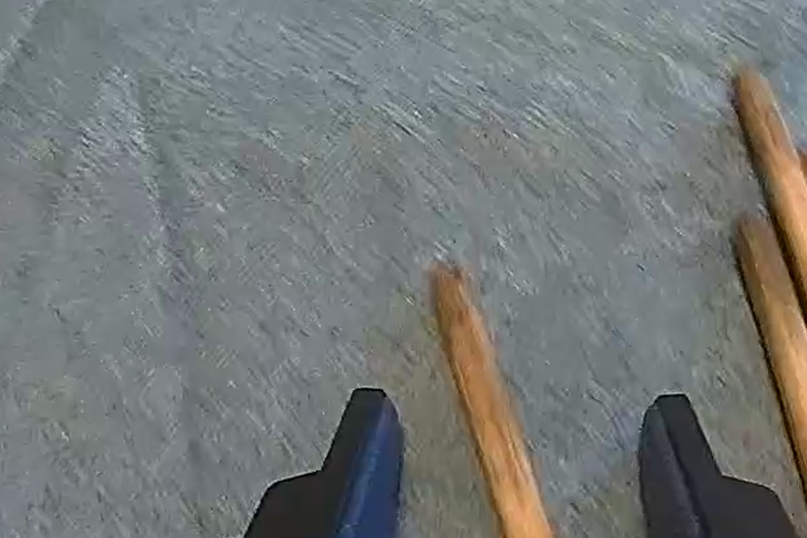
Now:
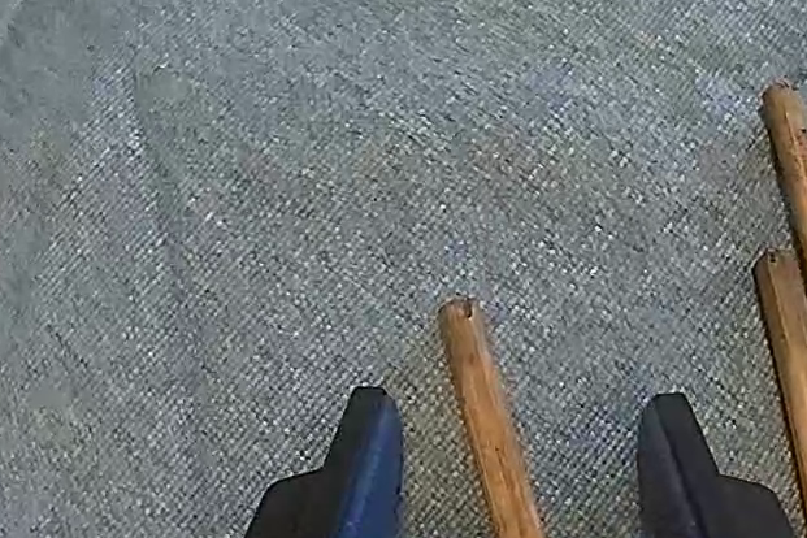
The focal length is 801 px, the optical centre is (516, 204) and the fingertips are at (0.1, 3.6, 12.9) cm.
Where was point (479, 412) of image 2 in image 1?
[470, 373]
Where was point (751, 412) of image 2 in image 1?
[737, 369]
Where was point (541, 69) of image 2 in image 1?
[521, 65]
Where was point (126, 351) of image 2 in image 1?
[125, 328]
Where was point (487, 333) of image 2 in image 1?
[476, 299]
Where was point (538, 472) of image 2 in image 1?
[530, 428]
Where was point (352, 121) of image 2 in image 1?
[346, 113]
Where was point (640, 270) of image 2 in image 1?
[620, 239]
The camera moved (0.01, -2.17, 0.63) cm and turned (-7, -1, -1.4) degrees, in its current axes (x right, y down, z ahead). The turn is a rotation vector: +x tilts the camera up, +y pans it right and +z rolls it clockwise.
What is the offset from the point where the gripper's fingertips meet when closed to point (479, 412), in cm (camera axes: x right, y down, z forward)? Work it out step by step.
In image 1: (470, 373)
Lens distortion: small
Without the rotation = (470, 373) rotated by (7, 1, 1.4) degrees = (482, 272)
Shift in y = 272 − 412 = -140 px
Pixels from centre = 272 − 204 = 68 px
Depth = (focal length × move down − pixels from centre × move ahead) / shift = (801 × (-2.17) − 68 × 0.63) / (-140) = (-1738.17 − 42.84) / (-140) = -1781.01 / (-140) = 12.7 cm
Right of the camera = (x − centre x) × depth / focal length = (479 − 516) × 12.7 / 801 = -0.6 cm
Down from the camera = (y − centre y) × depth / focal length = (412 − 204) × 12.7 / 801 = 3.3 cm
From the fingertips = (right, down, depth) − fingertips = (-0.6, 3.3, 12.7) − (0.1, 3.6, 12.9) = (-0.7, -0.3, -0.2) cm
If I closed now, would that point be between the fingertips? yes
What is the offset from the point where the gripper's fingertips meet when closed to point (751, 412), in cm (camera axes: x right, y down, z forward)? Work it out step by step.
In image 1: (737, 369)
Lens distortion: large, but it has little effect on this depth
Without the rotation = (737, 369) rotated by (7, 1, 1.4) degrees = (745, 275)
Shift in y = 275 − 412 = -137 px
Pixels from centre = 275 − 204 = 71 px
Depth = (focal length × move down − pixels from centre × move ahead) / shift = (801 × (-2.17) − 71 × 0.63) / (-137) = (-1738.17 − 44.73) / (-137) = -1782.9 / (-137) = 13.0 cm
Right of the camera ≈ 4.0 cm
Down from the camera ≈ 3.6 cm
From the fingertips = (right, down, depth) − fingertips = (4.0, 3.6, 13.0) − (0.1, 3.6, 12.9) = (3.9, 0.0, 0.1) cm
If I closed now, would that point be between the fingertips? maybe
